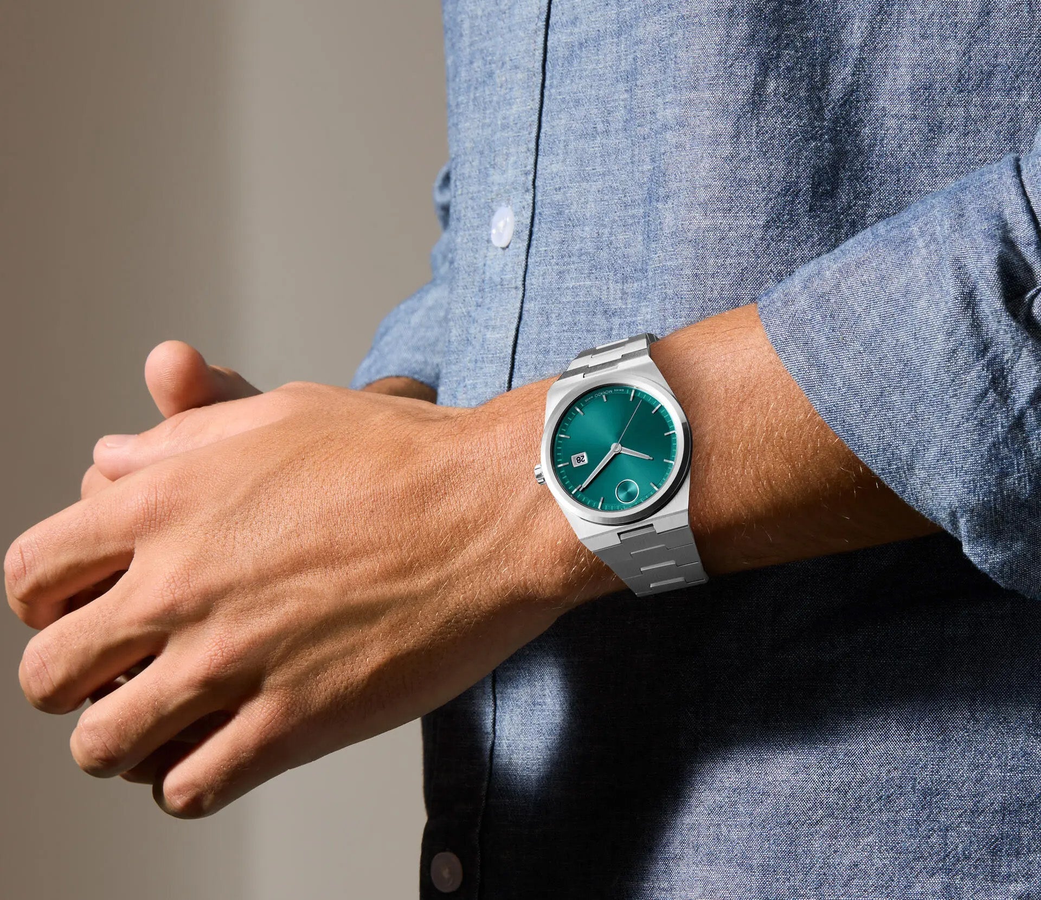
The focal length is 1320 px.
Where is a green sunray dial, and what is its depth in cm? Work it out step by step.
Position in the image: (614, 448)
Endpoints: (569, 493), (659, 402)
Apparent span = sqrt((659 - 569)**2 + (493 - 402)**2) = 128 px
Real span ~ 3.4 cm
Distance from the camera = focal length * real span / apparent span = 1320 * 3.4 / 128 = 35.1 cm
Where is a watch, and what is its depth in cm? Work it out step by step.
Position in the image: (623, 465)
Endpoints: (593, 348), (656, 592)
Apparent span = sqrt((656 - 593)**2 + (592 - 348)**2) = 252 px
Real span ~ 6.7 cm
Distance from the camera = focal length * real span / apparent span = 1320 * 6.7 / 252 = 35.1 cm
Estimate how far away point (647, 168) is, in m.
0.428
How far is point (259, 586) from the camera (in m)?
0.361
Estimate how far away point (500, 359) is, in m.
0.449
